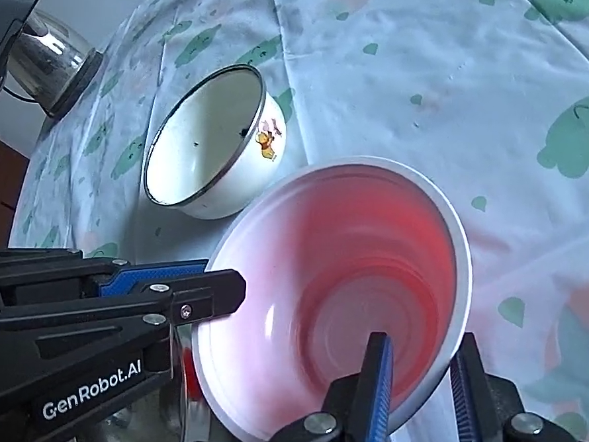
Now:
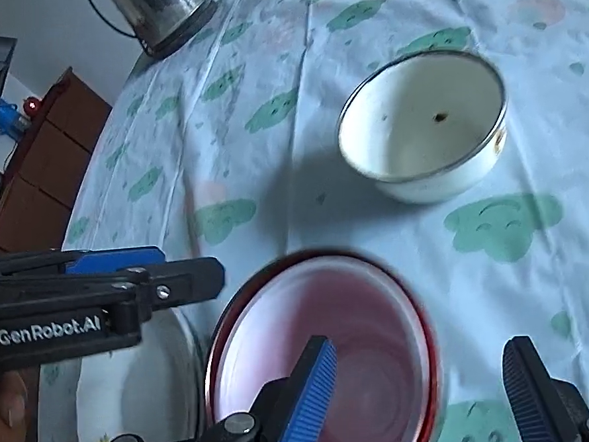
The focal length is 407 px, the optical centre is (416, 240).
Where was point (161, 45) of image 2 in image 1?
[56, 106]
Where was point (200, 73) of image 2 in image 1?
[84, 129]
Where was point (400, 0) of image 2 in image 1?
[230, 24]
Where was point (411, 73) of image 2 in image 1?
[208, 97]
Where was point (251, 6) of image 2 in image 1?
[124, 54]
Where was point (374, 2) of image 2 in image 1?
[212, 30]
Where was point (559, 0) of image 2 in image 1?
out of view
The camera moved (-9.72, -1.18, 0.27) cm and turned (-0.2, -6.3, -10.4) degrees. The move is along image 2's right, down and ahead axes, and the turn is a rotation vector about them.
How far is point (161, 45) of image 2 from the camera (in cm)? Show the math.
In image 1: (56, 106)
Lens distortion: too large to triangulate
Depth ≈ 58.3 cm
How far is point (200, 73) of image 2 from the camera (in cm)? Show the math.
In image 1: (84, 129)
Lens distortion: too large to triangulate
Depth ≈ 47.7 cm
